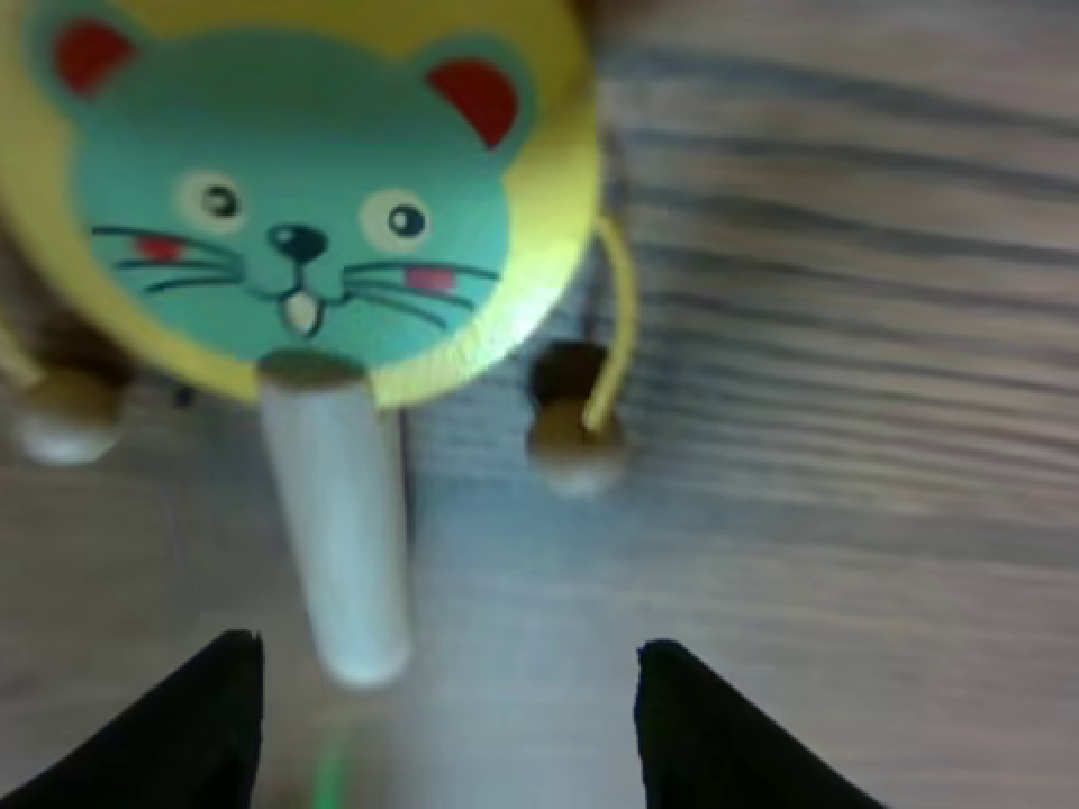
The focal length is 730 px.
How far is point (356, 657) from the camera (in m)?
0.108
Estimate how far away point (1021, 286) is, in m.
0.075
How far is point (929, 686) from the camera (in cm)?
14.6
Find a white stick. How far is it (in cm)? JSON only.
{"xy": [333, 446], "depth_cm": 8.0}
